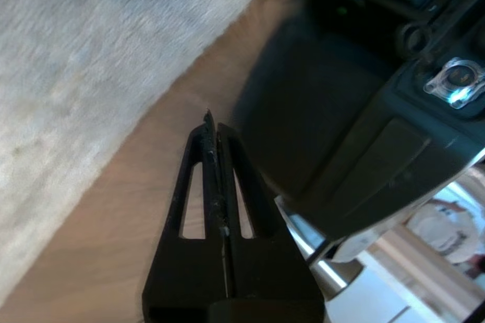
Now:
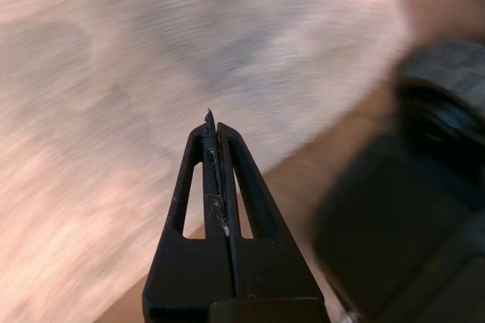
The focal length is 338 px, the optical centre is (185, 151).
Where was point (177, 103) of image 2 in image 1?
[57, 0]
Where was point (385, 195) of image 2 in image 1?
[300, 79]
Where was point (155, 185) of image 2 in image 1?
[56, 113]
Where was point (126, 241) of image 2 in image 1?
[39, 183]
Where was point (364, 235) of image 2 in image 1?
[284, 123]
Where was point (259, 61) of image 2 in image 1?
out of view
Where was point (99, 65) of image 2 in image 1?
out of view
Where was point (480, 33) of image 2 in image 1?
out of view
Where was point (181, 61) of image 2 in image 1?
out of view
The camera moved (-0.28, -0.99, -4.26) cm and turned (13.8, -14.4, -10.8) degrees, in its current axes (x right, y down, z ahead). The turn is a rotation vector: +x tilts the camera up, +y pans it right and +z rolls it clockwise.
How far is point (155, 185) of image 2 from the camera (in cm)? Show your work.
Match in image 1: (56, 113)
Lens distortion: small
Without the rotation = (56, 113) rotated by (-13.8, 14.4, 10.8) degrees = (148, 180)
Shift in x = 148 - 155 = -7 px, too small to triangulate
Estimated depth ~ 34.6 cm
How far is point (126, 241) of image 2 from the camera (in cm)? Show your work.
Match in image 1: (39, 183)
Lens distortion: small
Without the rotation = (39, 183) rotated by (-13.8, 14.4, 10.8) degrees = (117, 243)
Shift in x = 117 - 126 = -9 px, too small to triangulate
Estimated depth ~ 38.0 cm
